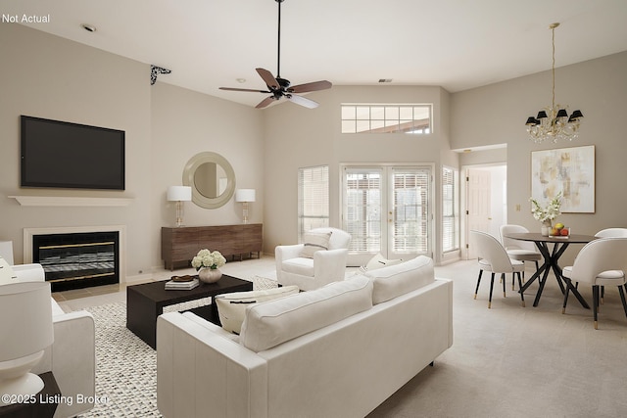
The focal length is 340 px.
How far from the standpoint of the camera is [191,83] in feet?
20.8

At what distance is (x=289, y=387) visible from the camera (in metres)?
1.37

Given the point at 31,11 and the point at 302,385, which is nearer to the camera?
the point at 302,385

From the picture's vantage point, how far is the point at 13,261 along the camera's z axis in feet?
13.4

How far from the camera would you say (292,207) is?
733cm

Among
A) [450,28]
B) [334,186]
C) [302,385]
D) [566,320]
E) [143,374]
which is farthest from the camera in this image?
[334,186]

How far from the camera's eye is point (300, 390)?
4.61ft

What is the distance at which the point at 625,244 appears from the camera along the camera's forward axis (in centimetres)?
331

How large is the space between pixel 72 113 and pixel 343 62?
4005mm

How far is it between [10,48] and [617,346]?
7.23 meters

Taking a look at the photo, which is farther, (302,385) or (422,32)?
(422,32)

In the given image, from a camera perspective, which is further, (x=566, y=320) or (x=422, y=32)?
(x=422, y=32)

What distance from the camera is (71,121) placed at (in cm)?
470

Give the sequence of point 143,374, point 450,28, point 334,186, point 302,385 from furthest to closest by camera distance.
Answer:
point 334,186, point 450,28, point 143,374, point 302,385

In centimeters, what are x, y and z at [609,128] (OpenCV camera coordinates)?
(456, -124, 523)

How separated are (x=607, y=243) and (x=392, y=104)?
13.8 feet

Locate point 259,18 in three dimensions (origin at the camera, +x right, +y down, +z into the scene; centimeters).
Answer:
(-66, -231, 410)

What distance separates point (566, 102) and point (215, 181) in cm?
650

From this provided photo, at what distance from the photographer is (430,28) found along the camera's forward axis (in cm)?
438

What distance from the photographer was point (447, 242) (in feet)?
22.8

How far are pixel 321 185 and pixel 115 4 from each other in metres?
4.22

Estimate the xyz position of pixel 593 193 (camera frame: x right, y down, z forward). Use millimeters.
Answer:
(4414, -247, 5355)

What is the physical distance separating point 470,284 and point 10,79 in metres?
6.80
